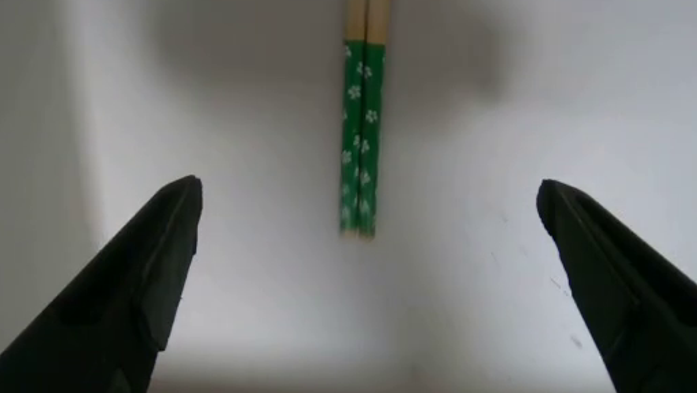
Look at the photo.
camera depth of the chopsticks @ (363, 108) (cm) ... 17.0
the spot at pixel (647, 111) z-depth (cm) ... 17.2
3D dist the chopsticks @ (363, 108) to the spot at pixel (647, 111) (cm) ... 10.9
the spot at pixel (386, 81) depth estimate (cm) ... 17.0
the spot at pixel (218, 194) depth from viewpoint (cm) ... 18.3
the spot at pixel (428, 111) z distance from camera (cm) ... 17.3
